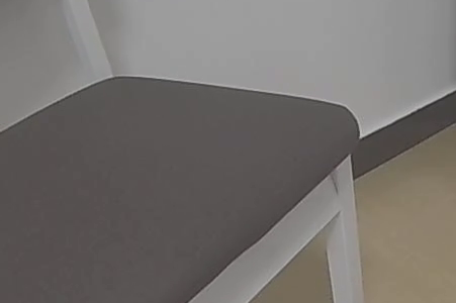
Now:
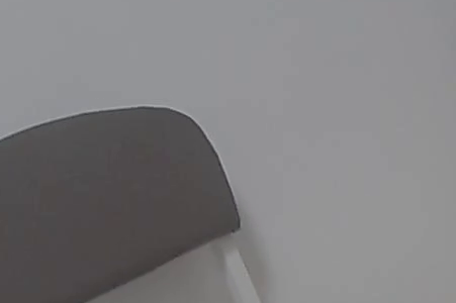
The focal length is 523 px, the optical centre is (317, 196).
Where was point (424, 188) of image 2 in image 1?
out of view
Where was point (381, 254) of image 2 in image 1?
[254, 16]
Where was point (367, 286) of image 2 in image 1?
[234, 49]
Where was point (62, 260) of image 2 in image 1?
out of view
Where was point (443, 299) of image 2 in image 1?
[317, 80]
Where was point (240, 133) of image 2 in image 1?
out of view
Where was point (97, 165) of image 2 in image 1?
out of view
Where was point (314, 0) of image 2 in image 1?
out of view
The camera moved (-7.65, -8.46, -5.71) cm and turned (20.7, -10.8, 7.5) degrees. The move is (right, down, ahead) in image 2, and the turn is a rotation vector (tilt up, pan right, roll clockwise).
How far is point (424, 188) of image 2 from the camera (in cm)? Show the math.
Same point in image 1: out of view, so can't triangulate
Estimated depth ≈ 102.8 cm
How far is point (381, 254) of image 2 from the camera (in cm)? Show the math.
Same point in image 1: (254, 16)
Lens distortion: too large to triangulate
Estimated depth ≈ 98.1 cm
